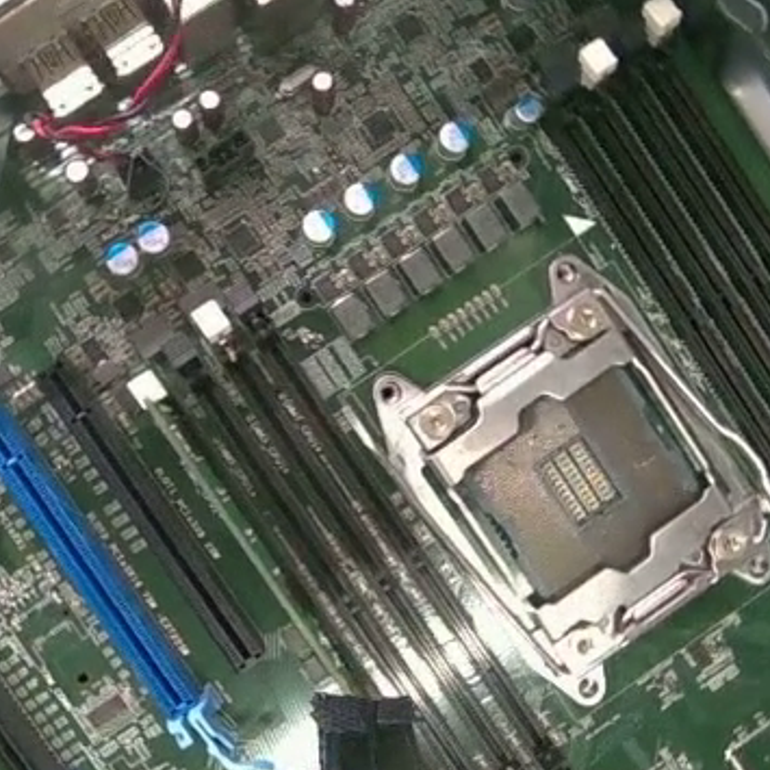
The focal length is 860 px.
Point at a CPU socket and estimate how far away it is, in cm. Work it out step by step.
Pixel: (569, 465)
Endpoints: (491, 350), (678, 605)
Size in the image = √((678 - 491)² + (605 - 350)²) = 316 px
True size ≈ 8.4 cm
Depth = focal length · true size / size in the image = 860 · 8.4 / 316 = 22.9 cm
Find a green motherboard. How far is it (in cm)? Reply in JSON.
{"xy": [289, 571], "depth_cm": 22.2}
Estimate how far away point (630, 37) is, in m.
0.21
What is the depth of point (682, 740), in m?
0.23
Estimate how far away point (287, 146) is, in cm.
22.4
